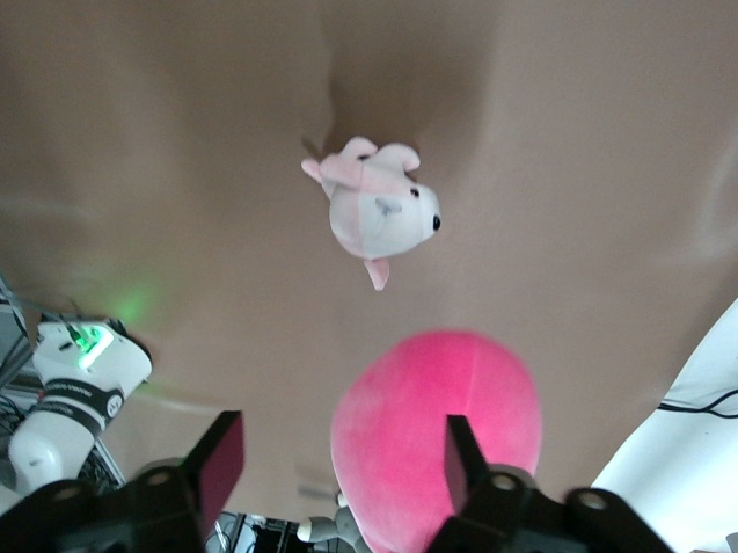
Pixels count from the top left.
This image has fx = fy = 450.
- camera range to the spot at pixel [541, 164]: 21.1 inches
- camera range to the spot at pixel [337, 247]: 25.9 inches
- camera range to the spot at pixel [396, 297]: 27.8 inches
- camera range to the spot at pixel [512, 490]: 4.3 inches
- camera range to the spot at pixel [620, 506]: 4.0 inches
